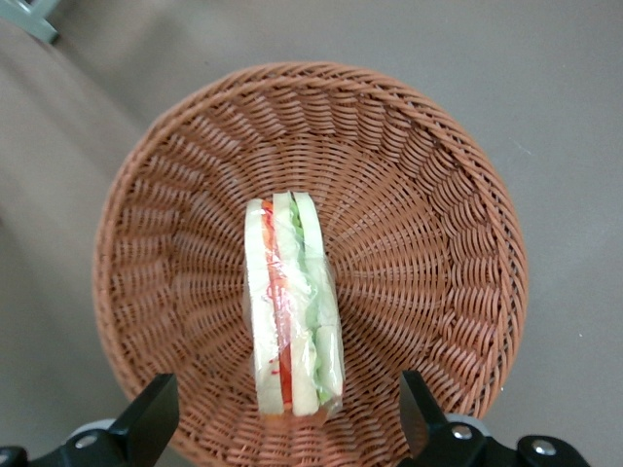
width of the sandwich in scene: 4.9 centimeters
closer one (the basket, the sandwich): The sandwich
straight-line distance the sandwich at (290, 311) to the basket at (428, 214): 13.7 centimeters
